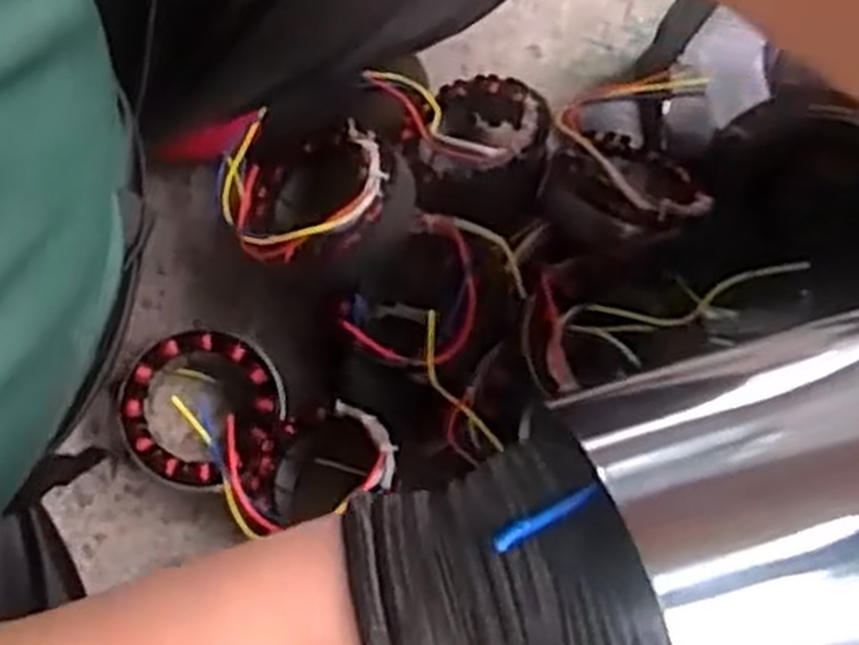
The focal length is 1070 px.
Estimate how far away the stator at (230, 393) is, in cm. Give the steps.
Opposite edges: (135, 463), (253, 345)
True size ≈ 12.3 cm
Size in the image = √((253 - 135)² + (463 - 345)²) = 167 px
Depth = focal length · true size / size in the image = 1070 · 12.3 / 167 = 78.8 cm
